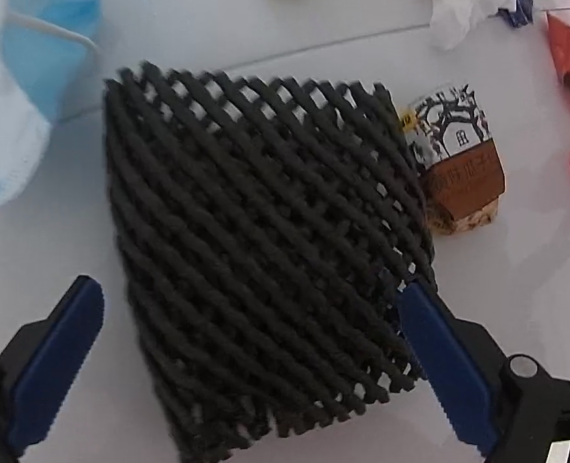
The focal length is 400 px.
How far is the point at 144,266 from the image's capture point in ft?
0.34

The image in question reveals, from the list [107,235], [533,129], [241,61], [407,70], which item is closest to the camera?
[107,235]

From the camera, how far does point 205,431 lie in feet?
0.35

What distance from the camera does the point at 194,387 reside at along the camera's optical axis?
106 millimetres

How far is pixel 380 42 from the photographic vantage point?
17.5 centimetres

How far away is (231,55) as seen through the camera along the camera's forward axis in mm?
152

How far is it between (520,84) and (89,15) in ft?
0.77

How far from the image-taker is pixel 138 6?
14.2 centimetres

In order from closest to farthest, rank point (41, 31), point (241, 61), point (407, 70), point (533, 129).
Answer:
point (41, 31) → point (241, 61) → point (407, 70) → point (533, 129)

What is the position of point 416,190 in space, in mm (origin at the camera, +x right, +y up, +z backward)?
(46, 13, -134)

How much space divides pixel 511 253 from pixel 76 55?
0.685 feet

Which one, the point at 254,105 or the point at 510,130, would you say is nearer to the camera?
the point at 254,105

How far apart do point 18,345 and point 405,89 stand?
0.589 feet

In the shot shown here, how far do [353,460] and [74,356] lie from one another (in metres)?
0.12

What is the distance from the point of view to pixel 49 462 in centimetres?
11.2

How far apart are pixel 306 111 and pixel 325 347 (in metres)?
0.07

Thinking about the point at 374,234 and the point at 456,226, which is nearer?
the point at 374,234

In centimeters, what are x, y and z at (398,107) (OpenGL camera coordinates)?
(5.2, 5.5, -17.2)

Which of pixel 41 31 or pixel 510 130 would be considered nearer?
pixel 41 31

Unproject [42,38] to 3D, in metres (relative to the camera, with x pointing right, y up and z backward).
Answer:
(-0.065, 0.051, -0.085)

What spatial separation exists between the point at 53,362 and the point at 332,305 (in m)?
0.08

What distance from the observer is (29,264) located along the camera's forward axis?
120mm

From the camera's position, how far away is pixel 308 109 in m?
0.12
